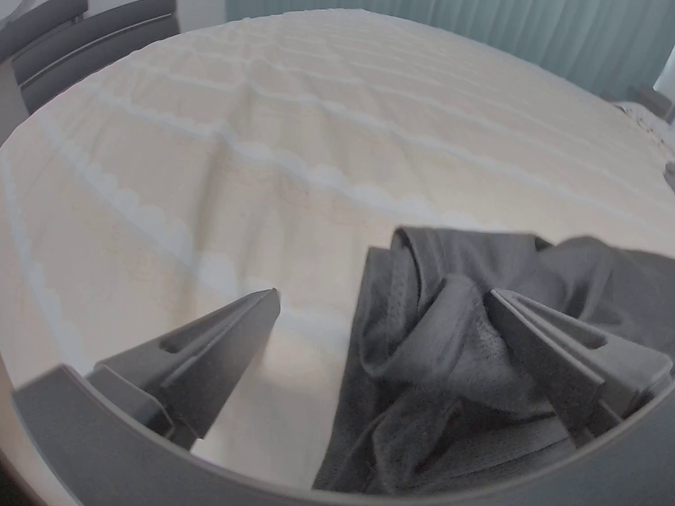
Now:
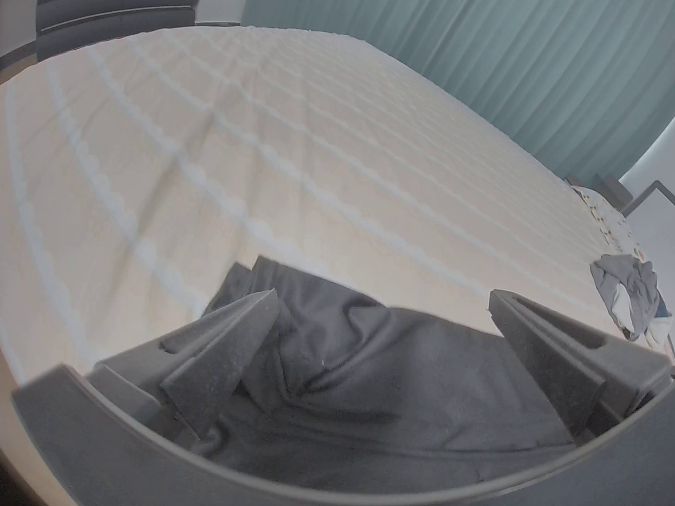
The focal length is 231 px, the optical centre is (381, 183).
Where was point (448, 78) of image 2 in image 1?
[455, 23]
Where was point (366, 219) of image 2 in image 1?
[479, 156]
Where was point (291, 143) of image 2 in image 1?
[354, 96]
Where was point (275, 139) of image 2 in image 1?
[334, 96]
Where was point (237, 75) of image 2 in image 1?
[257, 54]
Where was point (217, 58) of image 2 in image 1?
[227, 48]
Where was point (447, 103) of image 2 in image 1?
[469, 44]
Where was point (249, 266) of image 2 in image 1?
[387, 246]
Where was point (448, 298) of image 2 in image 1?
[591, 222]
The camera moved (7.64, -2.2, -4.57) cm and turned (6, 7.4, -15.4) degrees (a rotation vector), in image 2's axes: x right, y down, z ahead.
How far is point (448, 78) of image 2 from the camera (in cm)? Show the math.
Match in image 1: (455, 23)
Lens distortion: too large to triangulate
Depth ≈ 139.2 cm
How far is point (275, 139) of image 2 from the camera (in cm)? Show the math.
Match in image 1: (334, 96)
Lens distortion: too large to triangulate
Depth ≈ 26.2 cm
